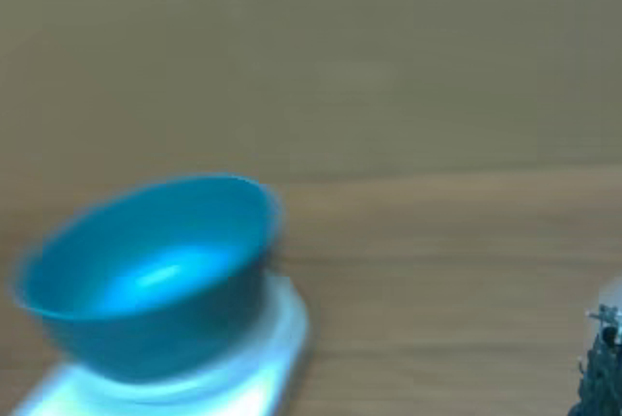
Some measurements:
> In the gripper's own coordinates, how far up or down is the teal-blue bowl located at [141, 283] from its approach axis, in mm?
Down 224 millimetres.
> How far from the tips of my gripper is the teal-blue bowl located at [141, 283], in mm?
388 millimetres.
